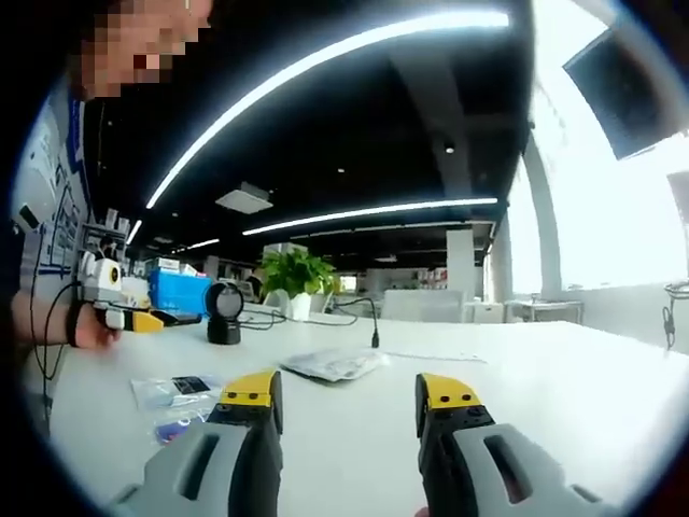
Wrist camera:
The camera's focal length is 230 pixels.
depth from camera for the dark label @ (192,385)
Around 19.1cm.
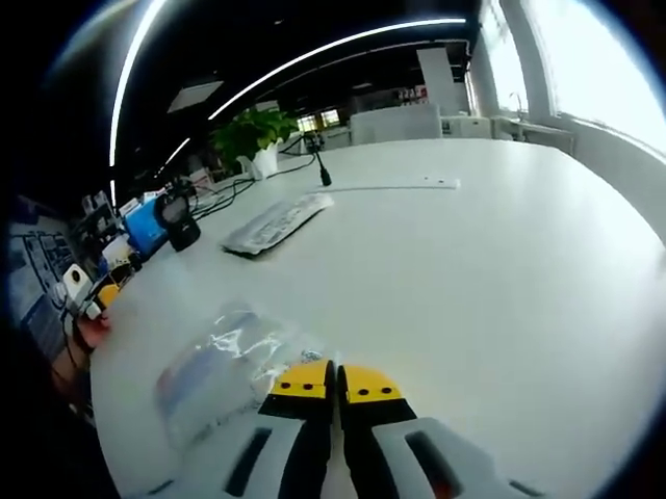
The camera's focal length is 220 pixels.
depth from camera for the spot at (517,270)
Around 14.5cm.
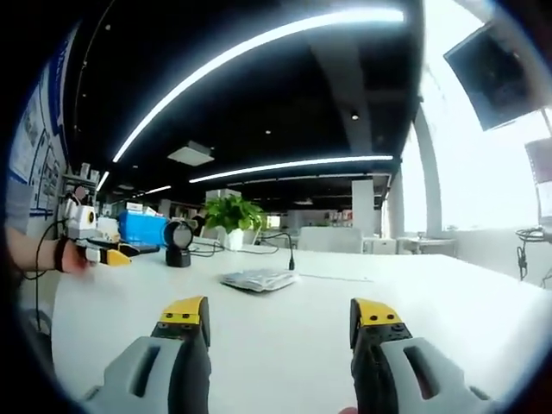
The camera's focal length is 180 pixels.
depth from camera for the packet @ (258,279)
Around 38.7cm.
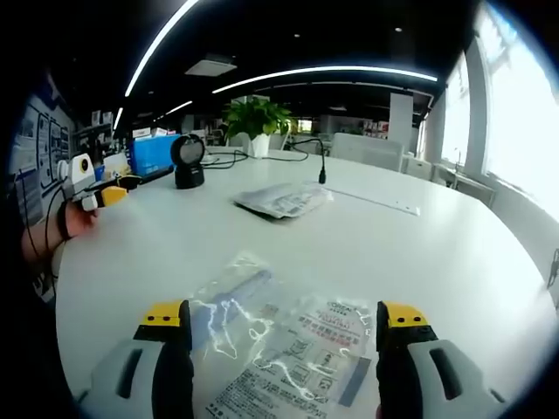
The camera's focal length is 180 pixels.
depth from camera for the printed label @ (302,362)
Around 9.9cm.
